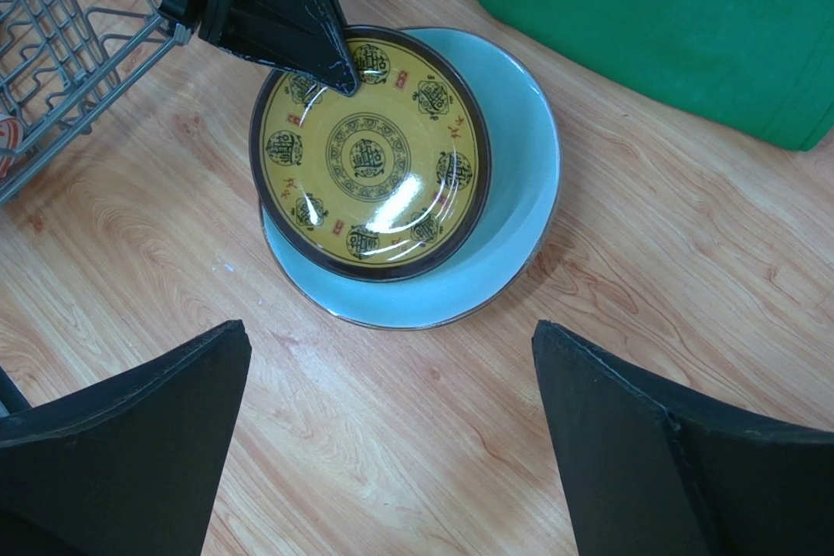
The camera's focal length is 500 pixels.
How wide must the gripper open to fit around the small round plate at x=368, y=159? I need it in cm. -> 13.6cm
What's the camera depth reading for the dish rack? I need it in cm. -> 44.5cm
